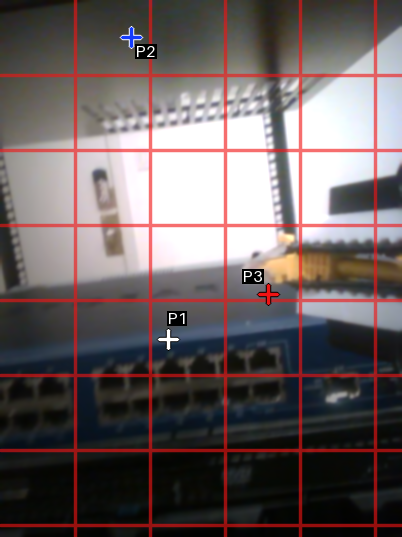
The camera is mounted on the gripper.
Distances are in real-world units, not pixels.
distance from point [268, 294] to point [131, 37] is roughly 177 mm
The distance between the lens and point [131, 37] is 314 mm.
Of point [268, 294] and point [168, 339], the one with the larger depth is point [268, 294].
